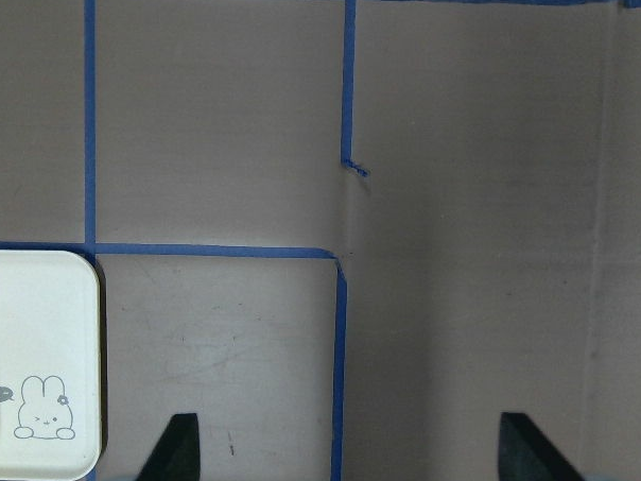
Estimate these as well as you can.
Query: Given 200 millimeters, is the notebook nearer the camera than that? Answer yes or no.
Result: I don't see the notebook anywhere in the frame.
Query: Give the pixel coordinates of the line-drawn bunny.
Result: (45,407)
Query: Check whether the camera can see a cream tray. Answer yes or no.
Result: Yes.
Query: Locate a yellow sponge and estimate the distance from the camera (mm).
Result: There isn't a yellow sponge in this view.
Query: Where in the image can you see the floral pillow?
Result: I can't find the floral pillow in this picture.
